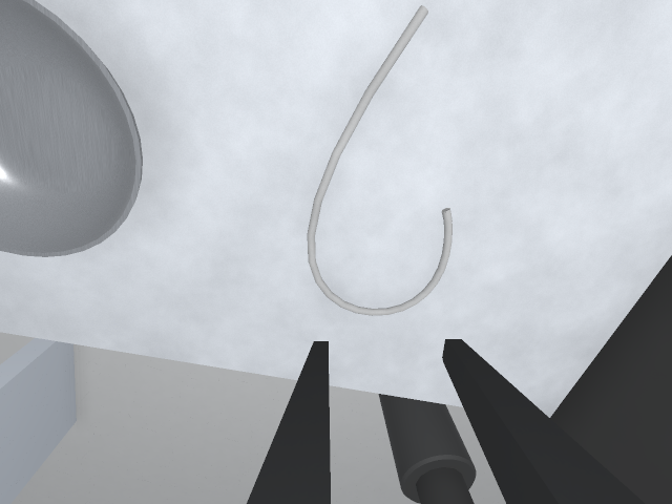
[request] What depth does the camera see the bowl at (x=60, y=139) at in m?
[reply] The camera is 0.207 metres from the bowl at (x=60, y=139).
[request] Guess how far the surface at (x=665, y=393) is from the lens. I need it in m.
[reply] 0.265 metres.
[request] What depth does the camera see the surface at (x=660, y=255) at in m?
[reply] That's 0.280 metres.
